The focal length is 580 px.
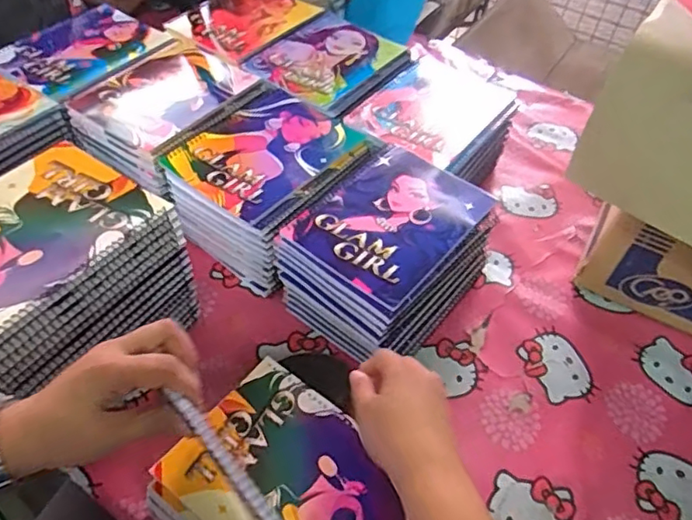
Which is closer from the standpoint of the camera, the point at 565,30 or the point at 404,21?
the point at 404,21

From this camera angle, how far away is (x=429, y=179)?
0.656 meters

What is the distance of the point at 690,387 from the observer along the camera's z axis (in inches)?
24.72

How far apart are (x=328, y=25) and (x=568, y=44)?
109.1 cm

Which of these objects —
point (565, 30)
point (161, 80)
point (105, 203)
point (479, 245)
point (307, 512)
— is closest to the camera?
point (307, 512)

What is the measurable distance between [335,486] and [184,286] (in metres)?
0.253

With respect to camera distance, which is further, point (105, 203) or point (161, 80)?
point (161, 80)

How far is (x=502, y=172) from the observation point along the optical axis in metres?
0.842

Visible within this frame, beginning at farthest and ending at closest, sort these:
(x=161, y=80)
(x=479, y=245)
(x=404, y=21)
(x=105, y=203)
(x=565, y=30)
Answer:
(x=565, y=30) → (x=404, y=21) → (x=161, y=80) → (x=479, y=245) → (x=105, y=203)

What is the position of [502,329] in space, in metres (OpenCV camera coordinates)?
(0.181, 0.081, 0.667)

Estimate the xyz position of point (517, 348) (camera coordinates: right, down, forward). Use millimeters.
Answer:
(194, 100, 650)

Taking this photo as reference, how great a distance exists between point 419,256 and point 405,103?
264mm

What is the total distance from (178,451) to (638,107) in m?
0.503

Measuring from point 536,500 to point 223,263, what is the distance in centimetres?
43.0

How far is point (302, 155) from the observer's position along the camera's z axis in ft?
2.207

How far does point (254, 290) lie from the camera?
2.252 feet

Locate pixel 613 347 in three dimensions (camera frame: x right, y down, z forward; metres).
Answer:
(0.307, 0.101, 0.658)

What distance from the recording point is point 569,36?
66.31 inches

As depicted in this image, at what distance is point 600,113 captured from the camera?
20.51 inches

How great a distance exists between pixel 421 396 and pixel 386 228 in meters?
0.227

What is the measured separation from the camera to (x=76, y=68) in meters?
0.764

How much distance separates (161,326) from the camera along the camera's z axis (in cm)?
39.3

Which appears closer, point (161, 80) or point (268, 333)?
point (268, 333)
